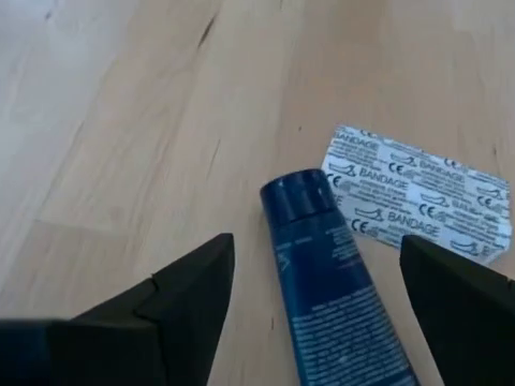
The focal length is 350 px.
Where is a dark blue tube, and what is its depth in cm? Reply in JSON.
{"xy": [349, 352], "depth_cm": 11.9}
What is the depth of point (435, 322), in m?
0.087
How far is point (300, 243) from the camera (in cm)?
12.8
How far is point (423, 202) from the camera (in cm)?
16.1
